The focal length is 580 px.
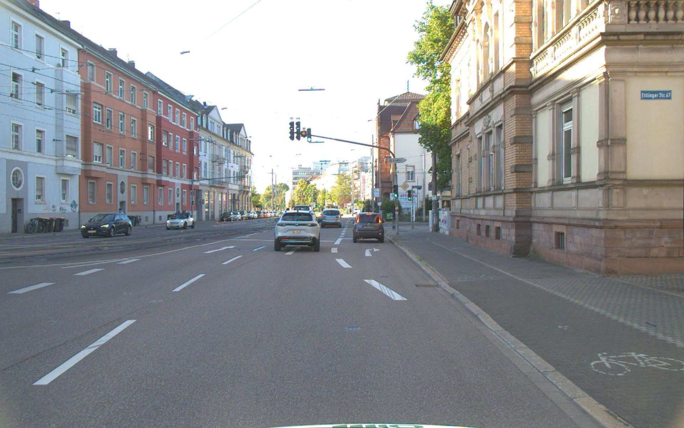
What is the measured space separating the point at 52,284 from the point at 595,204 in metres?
12.0

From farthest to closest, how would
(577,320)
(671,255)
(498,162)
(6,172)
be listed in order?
(6,172), (498,162), (671,255), (577,320)

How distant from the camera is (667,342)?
20.5 feet

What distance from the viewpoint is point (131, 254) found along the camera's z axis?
19.0 m

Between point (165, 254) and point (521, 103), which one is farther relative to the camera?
point (165, 254)

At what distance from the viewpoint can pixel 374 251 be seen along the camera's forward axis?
2193 cm

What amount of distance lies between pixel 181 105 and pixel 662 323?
249 feet

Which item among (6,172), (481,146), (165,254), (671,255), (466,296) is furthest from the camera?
(6,172)

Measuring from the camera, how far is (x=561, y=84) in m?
15.4

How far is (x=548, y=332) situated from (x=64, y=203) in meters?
47.0

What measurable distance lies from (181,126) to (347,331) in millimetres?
74963

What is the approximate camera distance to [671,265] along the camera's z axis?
41.4ft

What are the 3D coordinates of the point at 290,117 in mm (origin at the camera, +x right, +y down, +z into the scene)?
(-3564, -5566, 36146)

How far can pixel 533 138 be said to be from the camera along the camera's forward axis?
18057 mm

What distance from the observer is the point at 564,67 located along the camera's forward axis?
15.2 m

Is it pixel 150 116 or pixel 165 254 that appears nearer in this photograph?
pixel 165 254

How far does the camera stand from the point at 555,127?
16083 mm

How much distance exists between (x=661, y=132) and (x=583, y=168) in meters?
2.02

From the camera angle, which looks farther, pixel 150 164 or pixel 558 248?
pixel 150 164

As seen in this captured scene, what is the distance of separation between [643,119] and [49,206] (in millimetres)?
43356

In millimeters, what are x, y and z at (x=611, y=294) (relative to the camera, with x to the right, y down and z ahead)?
(4384, 1328, 9570)

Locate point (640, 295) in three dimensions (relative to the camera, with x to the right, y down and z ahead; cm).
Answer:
(476, 132, 936)

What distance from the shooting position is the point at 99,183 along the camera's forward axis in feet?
174
